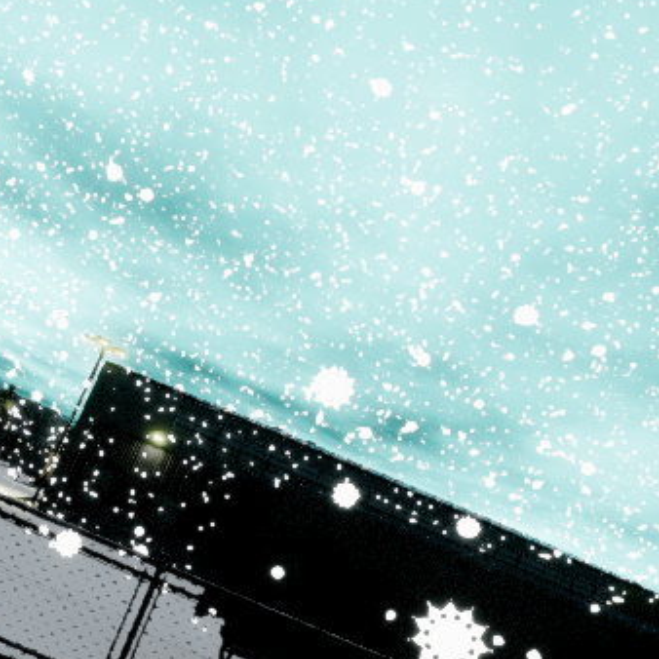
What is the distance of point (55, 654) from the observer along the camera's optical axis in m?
7.50

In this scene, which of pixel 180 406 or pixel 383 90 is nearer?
pixel 383 90

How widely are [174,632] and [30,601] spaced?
18.1ft

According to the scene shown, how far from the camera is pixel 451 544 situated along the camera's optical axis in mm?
9752

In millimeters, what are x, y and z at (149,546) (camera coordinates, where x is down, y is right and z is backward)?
(10021, -8256, -26430)

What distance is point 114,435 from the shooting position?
27.6 m

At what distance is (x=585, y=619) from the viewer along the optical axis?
975 centimetres

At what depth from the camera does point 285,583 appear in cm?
902

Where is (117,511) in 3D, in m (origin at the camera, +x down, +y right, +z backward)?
(8.45, -9.75, -26.59)

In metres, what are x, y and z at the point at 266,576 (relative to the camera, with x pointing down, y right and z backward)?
(3.79, -0.97, -9.00)

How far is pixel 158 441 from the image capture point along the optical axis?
1103 inches

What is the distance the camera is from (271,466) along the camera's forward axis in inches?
1143

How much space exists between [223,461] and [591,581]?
18.5 metres

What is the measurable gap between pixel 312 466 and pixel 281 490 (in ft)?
63.2

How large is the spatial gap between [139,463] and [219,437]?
156 inches

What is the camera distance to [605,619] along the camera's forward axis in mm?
9798

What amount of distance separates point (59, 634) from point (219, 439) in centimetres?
2037

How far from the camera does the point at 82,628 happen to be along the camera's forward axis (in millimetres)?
9523

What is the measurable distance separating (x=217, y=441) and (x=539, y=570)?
16.6m
